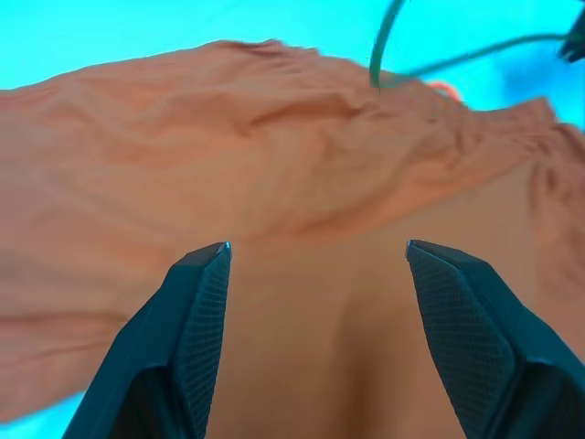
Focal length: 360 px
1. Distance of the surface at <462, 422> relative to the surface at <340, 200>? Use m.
0.148 m
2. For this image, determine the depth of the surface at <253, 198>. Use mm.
214 mm
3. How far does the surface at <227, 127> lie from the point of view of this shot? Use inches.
10.0 in
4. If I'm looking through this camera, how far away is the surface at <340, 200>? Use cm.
21.2 cm
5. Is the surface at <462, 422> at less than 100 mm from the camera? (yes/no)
Yes
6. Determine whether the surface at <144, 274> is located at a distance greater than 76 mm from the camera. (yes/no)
Yes
